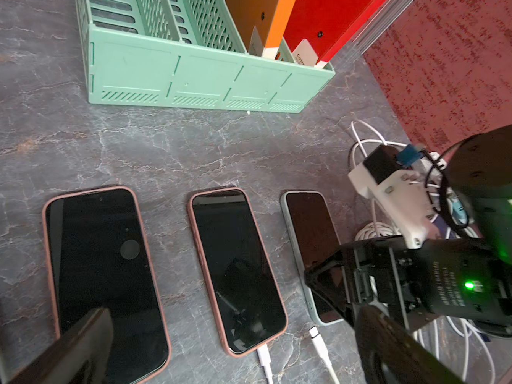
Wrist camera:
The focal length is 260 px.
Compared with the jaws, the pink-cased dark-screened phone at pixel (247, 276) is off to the right.
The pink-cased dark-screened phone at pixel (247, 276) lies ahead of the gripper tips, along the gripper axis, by 13.0 cm.
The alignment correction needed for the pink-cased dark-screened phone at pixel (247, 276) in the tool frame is 1.5 cm right and 12.1 cm down.
